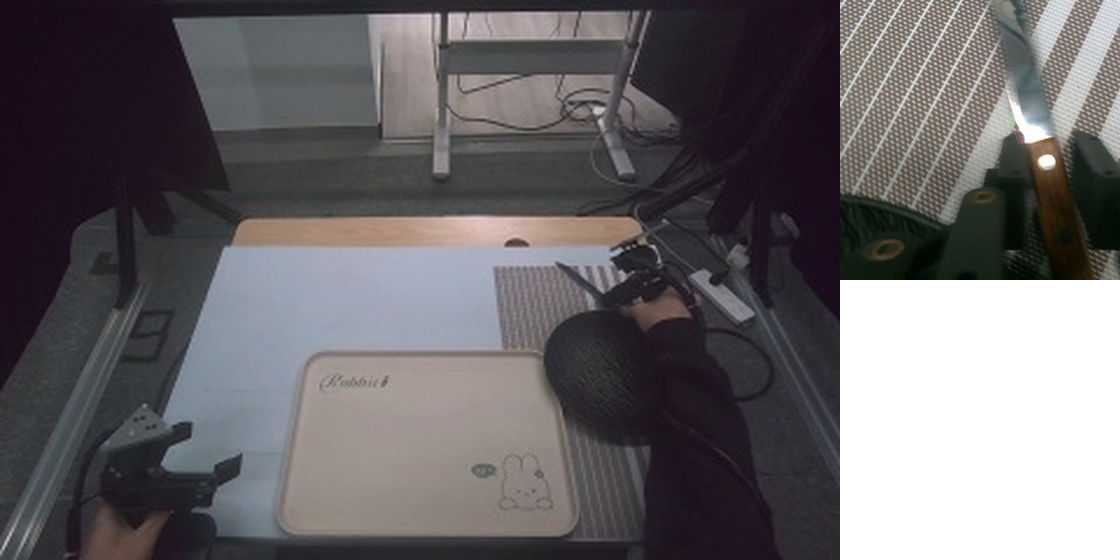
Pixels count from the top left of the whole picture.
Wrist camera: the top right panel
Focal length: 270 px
> Estimate the distance between the camera and the wooden handle at (1056, 201).
3.2 in
> So how far away from us is the steel blade at (1026, 94) in this picture?
4.2 in
> Say the depth of the brown-and-white striped placemat at (875, 83).
5.0 in
> Tell me if the point at (1058, 255) is nearer to the camera than 5 in.
Yes
> please estimate depth for the point at (1064, 14)
4.6 in
> is the point at (979, 156) behind the point at (995, 186) depth-wise
Yes
> What distance separates the point at (875, 178) from the camera?
4.8 in
